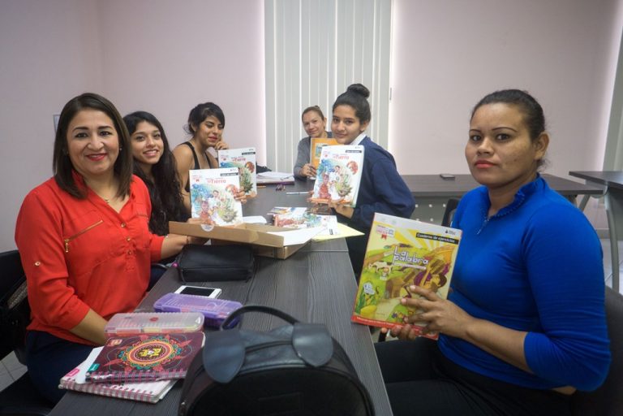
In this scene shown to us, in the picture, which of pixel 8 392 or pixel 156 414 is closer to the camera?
pixel 156 414

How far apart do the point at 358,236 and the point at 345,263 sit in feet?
2.52

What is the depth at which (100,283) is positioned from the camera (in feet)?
4.80

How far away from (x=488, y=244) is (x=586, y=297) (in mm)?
278

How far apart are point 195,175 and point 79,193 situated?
54 cm

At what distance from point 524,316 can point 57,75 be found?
157 inches

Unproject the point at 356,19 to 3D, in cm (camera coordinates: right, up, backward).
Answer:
(51, 213, -457)

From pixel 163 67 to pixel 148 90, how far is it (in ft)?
1.05

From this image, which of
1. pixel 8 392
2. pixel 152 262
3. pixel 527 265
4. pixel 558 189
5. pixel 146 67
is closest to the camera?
pixel 527 265

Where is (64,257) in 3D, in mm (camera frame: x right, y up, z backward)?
(-842, -167, -1379)

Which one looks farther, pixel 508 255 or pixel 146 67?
pixel 146 67

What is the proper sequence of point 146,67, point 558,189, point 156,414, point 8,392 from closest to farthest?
1. point 156,414
2. point 8,392
3. point 558,189
4. point 146,67

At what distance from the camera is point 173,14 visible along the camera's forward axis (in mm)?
4527

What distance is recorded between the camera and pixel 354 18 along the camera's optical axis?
15.0 ft

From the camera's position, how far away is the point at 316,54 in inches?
182

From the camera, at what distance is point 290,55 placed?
182 inches

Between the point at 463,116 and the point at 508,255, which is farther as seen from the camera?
the point at 463,116

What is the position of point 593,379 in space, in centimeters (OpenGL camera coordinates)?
(65, -40, -93)

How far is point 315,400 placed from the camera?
648 millimetres

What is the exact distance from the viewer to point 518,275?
106cm

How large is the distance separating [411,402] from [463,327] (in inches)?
10.3

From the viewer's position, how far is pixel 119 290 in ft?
4.95

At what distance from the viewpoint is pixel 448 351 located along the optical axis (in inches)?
49.0
